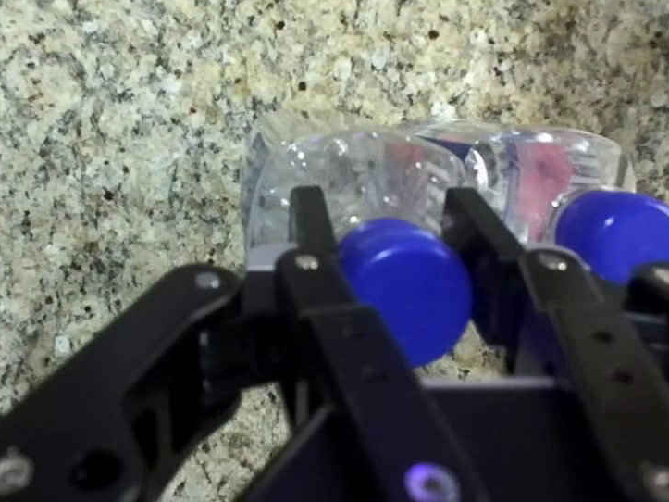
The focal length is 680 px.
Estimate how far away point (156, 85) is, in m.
0.347
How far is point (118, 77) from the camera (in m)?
0.345
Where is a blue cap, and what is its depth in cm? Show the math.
Position in the image: (406, 273)
Edge pixels: (363, 224), (458, 339)
Span in the image = sqrt((458 - 363)**2 + (339 - 224)**2) = 149 px
Actual span ~ 3.2 cm
Distance from the camera = focal length * actual span / span in the image = 680 * 3.2 / 149 = 14.6 cm
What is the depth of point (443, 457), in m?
0.072
